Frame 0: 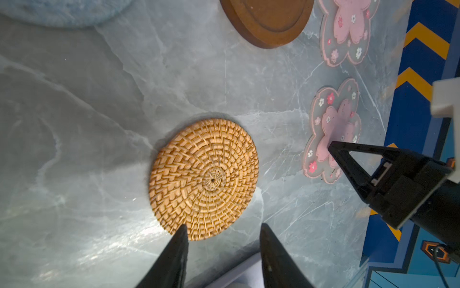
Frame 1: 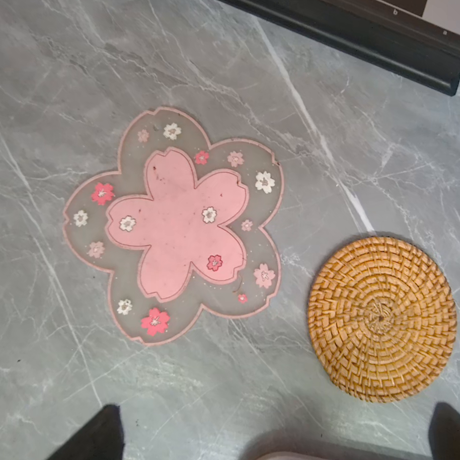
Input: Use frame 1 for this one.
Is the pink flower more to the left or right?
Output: Left.
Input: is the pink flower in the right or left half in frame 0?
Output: Right.
